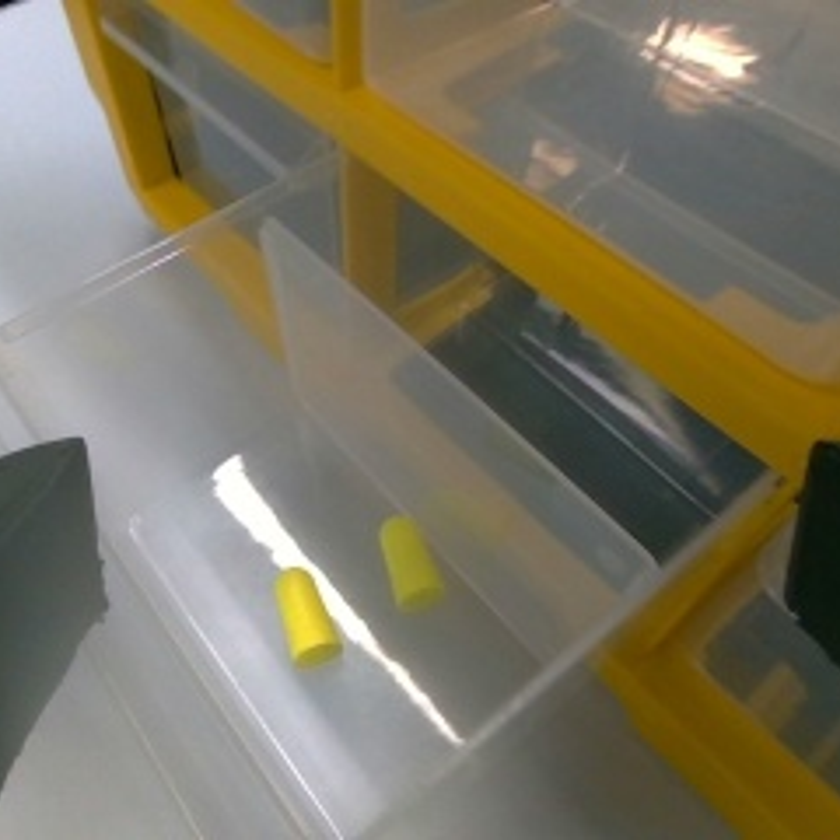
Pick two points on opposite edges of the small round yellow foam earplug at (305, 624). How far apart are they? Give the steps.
Physical size ≈ 2.4 cm
Opposite edges: (282, 571), (321, 661)
Size in pixels = √((321 − 282)² + (661 − 571)²) = 98 px
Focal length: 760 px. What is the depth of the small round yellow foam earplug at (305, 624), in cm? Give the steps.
Depth = focal length × physical size / size in pixels = 760 × 2.4 / 98 = 18.6 cm
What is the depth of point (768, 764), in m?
0.17
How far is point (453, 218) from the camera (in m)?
0.16
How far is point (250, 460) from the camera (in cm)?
25.2
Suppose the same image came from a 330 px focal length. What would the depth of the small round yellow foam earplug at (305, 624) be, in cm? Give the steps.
Depth = focal length × physical size / size in pixels = 330 × 2.4 / 98 = 8.1 cm
